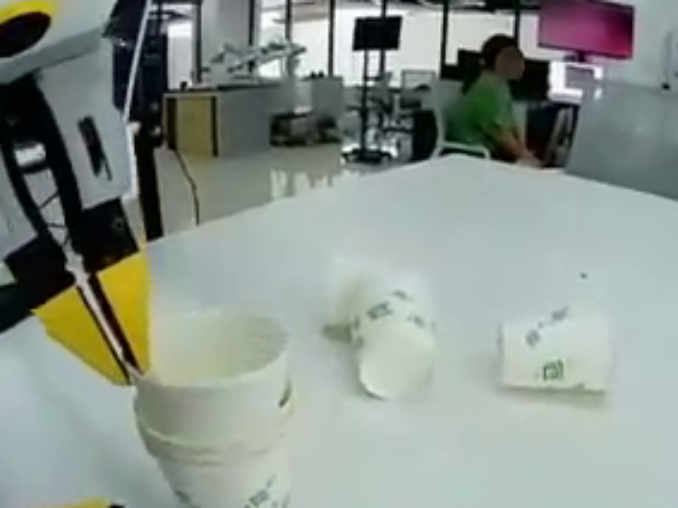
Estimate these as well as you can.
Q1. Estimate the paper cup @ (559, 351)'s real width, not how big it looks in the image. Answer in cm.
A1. About 5.6 cm across.

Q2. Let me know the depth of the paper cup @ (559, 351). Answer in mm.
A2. Estimated at 340 mm.

